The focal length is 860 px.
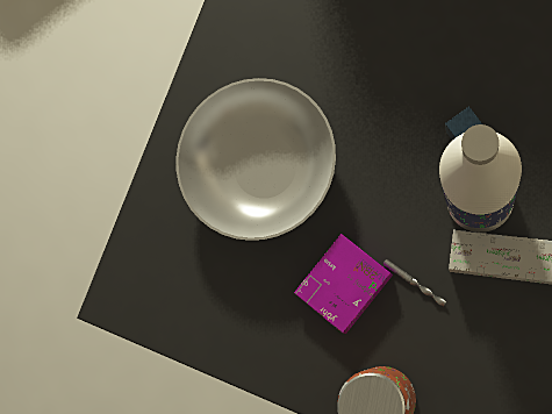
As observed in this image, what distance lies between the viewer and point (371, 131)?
1.02 meters

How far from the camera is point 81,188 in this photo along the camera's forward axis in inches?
84.28

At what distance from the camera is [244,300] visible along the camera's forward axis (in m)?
1.03

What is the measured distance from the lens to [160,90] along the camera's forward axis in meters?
2.13

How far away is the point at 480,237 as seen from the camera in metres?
0.94

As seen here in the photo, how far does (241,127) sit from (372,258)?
0.756ft

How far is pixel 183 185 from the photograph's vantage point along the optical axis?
101.1 cm

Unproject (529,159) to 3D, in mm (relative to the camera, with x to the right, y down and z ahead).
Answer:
(289, -54, 974)

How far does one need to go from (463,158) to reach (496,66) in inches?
12.09

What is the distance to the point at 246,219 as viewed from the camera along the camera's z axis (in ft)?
3.36

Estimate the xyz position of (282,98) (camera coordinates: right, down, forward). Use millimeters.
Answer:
(8, -128, 1020)

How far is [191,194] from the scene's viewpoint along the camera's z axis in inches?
40.03

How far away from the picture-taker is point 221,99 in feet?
3.37

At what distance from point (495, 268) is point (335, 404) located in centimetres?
24.1

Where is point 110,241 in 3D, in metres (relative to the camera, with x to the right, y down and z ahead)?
(-0.204, 0.043, 1.078)
